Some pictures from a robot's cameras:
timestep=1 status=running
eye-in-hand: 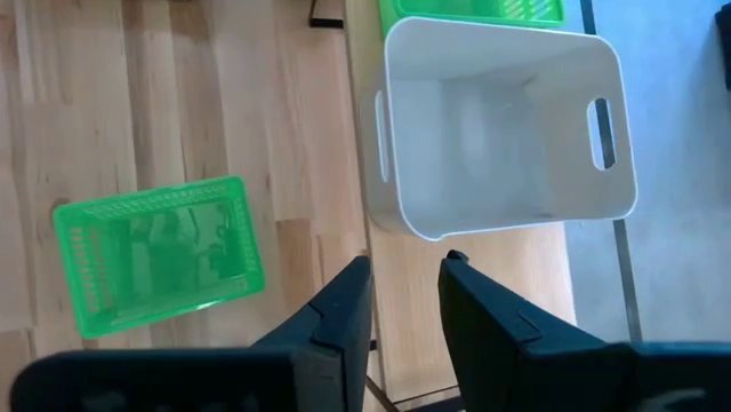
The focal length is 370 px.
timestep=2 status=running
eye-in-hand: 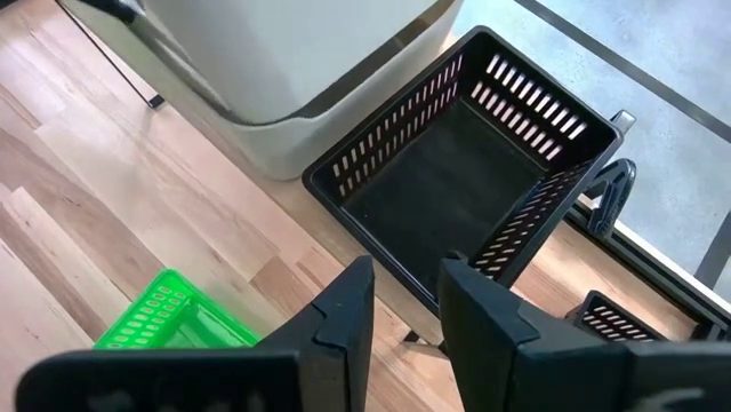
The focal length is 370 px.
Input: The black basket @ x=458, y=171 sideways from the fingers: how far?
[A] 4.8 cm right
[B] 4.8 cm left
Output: A
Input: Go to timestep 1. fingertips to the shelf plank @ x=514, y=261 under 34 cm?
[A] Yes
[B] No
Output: A
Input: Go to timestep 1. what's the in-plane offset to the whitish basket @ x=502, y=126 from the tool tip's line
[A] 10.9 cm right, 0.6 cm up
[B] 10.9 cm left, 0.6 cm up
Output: A
